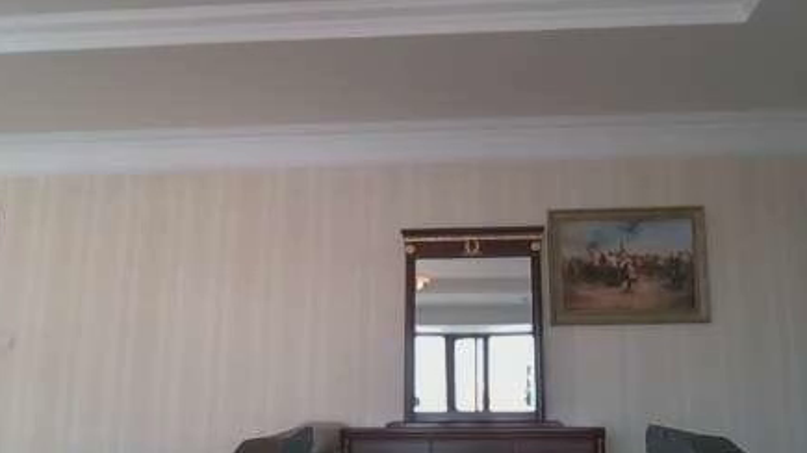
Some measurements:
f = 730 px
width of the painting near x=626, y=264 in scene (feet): 2.6
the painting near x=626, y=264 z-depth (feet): 12.5
